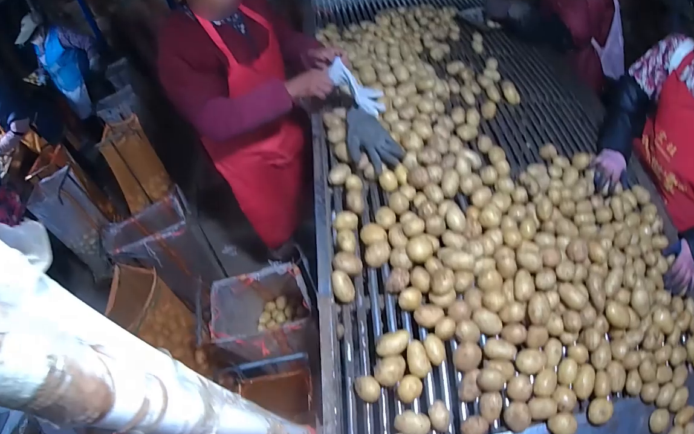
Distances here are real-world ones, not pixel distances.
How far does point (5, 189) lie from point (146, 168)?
31.31 inches

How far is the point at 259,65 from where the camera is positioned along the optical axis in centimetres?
93.1

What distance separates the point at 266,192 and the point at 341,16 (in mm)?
1022

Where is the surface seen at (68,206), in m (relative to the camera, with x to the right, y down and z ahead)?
(-1.275, -0.100, 1.375)

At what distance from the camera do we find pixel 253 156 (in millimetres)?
1148

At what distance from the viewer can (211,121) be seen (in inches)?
34.19

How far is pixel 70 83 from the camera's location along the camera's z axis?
6.856 ft

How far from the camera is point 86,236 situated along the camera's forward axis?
1.497 metres

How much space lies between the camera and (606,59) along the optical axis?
4.230ft

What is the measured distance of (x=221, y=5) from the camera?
844mm

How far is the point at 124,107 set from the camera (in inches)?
68.84

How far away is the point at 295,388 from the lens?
1184 mm

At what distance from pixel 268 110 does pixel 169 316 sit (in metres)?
0.772

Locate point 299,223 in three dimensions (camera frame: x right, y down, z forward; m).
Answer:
(-0.176, 0.025, 1.382)

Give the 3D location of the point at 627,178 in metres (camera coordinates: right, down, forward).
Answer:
(0.839, -0.152, 0.880)
